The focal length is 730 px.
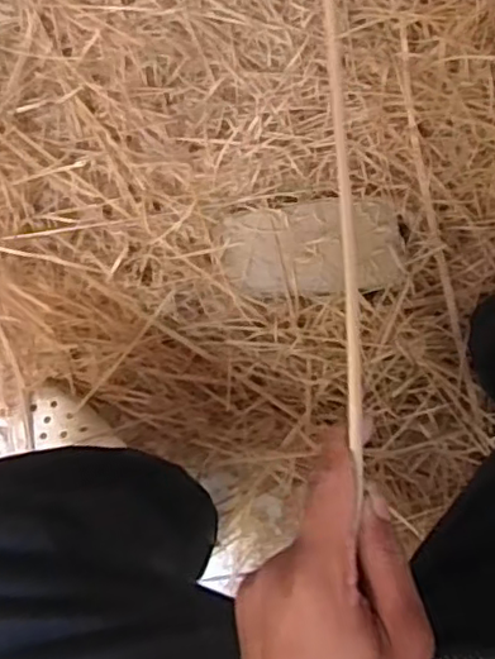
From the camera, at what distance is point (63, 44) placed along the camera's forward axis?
934 millimetres

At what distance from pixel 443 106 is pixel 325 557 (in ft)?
2.114

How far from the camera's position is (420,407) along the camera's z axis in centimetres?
84.9

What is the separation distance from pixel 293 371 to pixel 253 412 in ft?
0.235

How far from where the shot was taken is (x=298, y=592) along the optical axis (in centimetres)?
29.5

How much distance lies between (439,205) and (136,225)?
0.359 meters

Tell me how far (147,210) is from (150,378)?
0.642ft

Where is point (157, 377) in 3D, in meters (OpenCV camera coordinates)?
(-0.099, 0.050, 0.871)

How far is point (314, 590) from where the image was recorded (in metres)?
0.294

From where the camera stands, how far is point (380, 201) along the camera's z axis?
0.810 m

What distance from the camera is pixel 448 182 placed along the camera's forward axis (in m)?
0.832

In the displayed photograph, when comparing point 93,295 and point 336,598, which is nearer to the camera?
point 336,598

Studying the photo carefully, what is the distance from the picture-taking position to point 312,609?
0.292m

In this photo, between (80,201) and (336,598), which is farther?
(80,201)

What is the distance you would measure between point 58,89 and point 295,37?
0.984 feet

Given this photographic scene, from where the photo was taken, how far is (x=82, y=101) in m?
0.899

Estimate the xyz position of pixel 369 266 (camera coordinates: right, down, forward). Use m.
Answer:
(0.141, -0.075, 0.821)

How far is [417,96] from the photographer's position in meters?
0.795

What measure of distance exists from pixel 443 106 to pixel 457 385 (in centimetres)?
32.3

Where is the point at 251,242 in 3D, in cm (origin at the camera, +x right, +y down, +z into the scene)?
(0.8, -10.8, 86.7)
